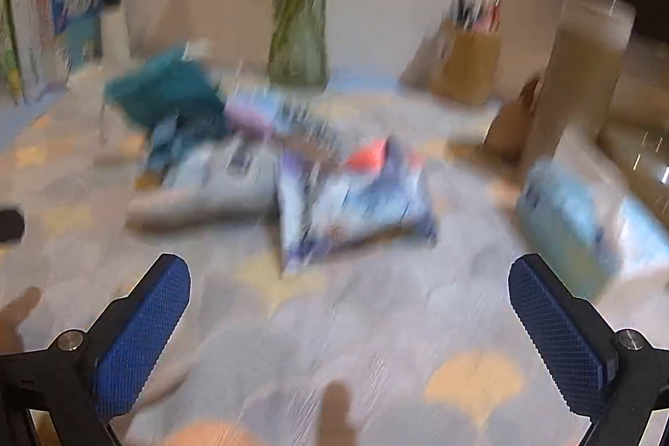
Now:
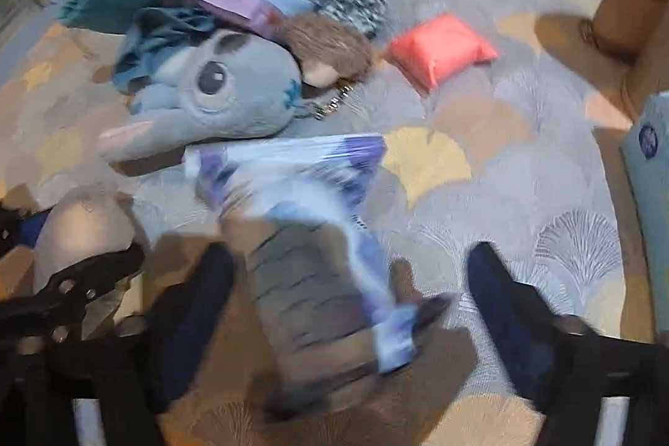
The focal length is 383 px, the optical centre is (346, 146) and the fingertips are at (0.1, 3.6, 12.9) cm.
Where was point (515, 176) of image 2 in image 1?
[446, 232]
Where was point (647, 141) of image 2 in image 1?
[531, 197]
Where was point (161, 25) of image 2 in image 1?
[193, 122]
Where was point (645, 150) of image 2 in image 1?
[531, 203]
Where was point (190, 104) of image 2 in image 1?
[223, 179]
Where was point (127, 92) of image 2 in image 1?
[159, 171]
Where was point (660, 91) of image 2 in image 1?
[535, 166]
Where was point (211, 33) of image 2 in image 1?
[230, 134]
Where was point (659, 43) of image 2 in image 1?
[532, 139]
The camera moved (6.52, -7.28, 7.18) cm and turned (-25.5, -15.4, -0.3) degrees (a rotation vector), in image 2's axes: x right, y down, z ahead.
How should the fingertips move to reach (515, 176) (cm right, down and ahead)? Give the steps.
In image 1: (446, 232)
Lens distortion: small
With the camera's turn undone = (446, 232) rotated by (25.5, 15.4, 0.3) degrees = (569, 58)
Disparity in y = 58 - 176 = -118 px
Pixels from centre = 58 - 146 = -88 px
Depth = (focal length × move down - pixels from centre × move ahead) / disparity = (383 × (-7.28) - (-88) × 7.18) / (-118) = (-2788.24 - (-631.84)) / (-118) = -2156.4 / (-118) = 18.3 cm
Right of the camera ≈ 8.7 cm
Down from the camera ≈ 1.6 cm
From the fingertips = (right, down, depth) - fingertips = (8.7, 1.6, 18.3) - (0.1, 3.6, 12.9) = (8.6, -2.0, 5.4) cm
Is that point where the fingertips would close? no
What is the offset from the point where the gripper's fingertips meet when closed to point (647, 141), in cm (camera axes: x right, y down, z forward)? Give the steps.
In image 1: (531, 197)
Lens distortion: too large to triangulate
Estimated depth ≈ 15.8 cm
Right of the camera ≈ 16.1 cm
Down from the camera ≈ -0.2 cm
From the fingertips = (right, down, depth) - fingertips = (16.1, -0.2, 15.8) - (0.1, 3.6, 12.9) = (16.0, -3.8, 2.9) cm
Is that point where the fingertips would close? no
